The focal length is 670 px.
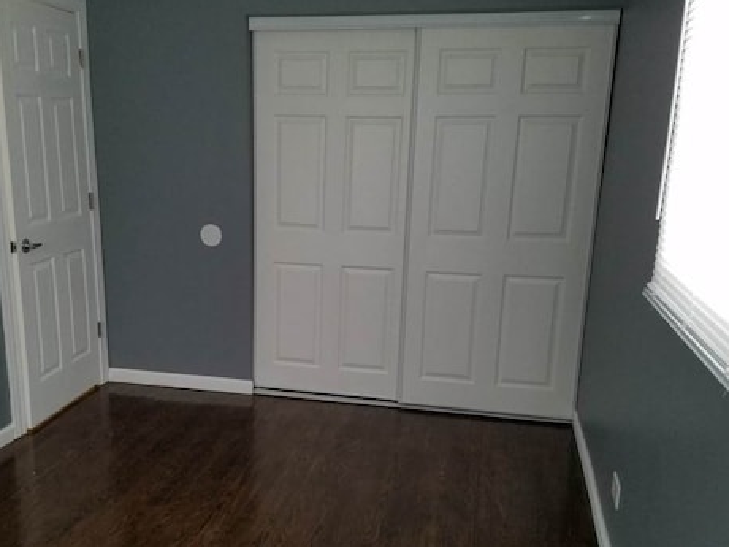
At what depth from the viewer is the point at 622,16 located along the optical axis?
3127mm

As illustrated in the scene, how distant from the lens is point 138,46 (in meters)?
3.52

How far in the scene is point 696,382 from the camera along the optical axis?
5.11 ft

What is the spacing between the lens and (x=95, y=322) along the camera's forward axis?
376 centimetres

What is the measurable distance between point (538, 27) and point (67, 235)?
8.43ft

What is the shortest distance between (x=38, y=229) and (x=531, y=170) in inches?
96.2

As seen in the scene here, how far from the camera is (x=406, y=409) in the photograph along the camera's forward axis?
3.68 meters

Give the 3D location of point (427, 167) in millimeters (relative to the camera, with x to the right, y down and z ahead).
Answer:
(313, -536, 3430)

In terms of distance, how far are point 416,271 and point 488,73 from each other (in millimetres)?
1038

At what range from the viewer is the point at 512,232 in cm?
343

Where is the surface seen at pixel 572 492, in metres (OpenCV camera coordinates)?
(0.89, 0.94, 2.87)

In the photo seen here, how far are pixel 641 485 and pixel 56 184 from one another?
294 centimetres

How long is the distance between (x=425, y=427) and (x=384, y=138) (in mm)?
1508

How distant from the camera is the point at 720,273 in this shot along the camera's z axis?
4.66 ft

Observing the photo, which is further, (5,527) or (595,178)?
(595,178)

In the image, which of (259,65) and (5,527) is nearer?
(5,527)

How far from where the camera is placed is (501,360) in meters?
3.57

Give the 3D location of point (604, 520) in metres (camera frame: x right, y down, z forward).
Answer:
(0.88, 0.91, 2.47)

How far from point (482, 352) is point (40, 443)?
2.28 metres

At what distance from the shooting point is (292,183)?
359 centimetres
